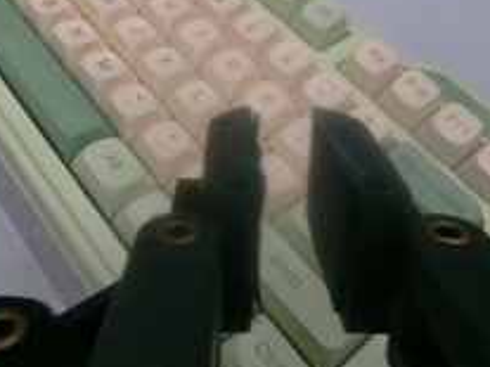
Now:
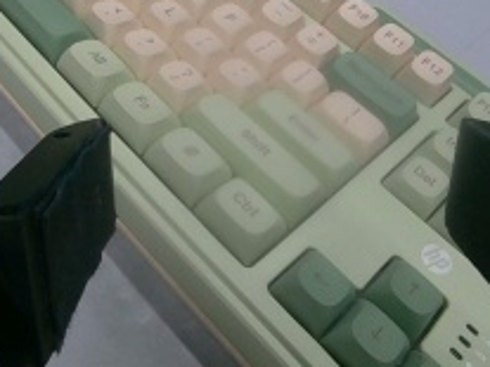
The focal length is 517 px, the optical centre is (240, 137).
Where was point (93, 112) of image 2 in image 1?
[106, 226]
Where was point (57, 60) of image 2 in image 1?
[71, 162]
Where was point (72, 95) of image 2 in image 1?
[84, 206]
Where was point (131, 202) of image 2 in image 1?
hidden
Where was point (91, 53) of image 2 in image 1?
[106, 156]
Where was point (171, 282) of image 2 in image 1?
out of view
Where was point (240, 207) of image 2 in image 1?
[262, 362]
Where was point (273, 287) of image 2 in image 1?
out of view
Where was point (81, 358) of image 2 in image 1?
out of view
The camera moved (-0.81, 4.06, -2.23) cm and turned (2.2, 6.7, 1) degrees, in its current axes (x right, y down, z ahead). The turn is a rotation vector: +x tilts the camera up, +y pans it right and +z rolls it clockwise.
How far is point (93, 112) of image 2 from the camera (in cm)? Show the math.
Same point in image 1: (106, 226)
Lens distortion: small
With the camera's turn undone = (106, 226) rotated by (-2.2, -6.7, -1) degrees = (40, 253)
Disparity in y = 253 - 112 = 141 px
Pixels from centre = 253 - 137 = 116 px
Depth = (focal length * move down - pixels from centre * move ahead) / disparity = (517 * 4.06 - 116 * (-2.23)) / 141 = (2099.02 - (-258.68)) / 141 = 2357.7 / 141 = 16.7 cm
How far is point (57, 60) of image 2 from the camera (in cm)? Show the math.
Same point in image 1: (71, 162)
Lens distortion: small
With the camera's turn undone = (71, 162) rotated by (-2.2, -6.7, -1) degrees = (1, 187)
Disparity in y = 187 - 60 = 127 px
Pixels from centre = 187 - 137 = 50 px
Depth = (focal length * move down - pixels from centre * move ahead) / disparity = (517 * 4.06 - 50 * (-2.23)) / 127 = (2099.02 - (-111.5)) / 127 = 2210.52 / 127 = 17.4 cm
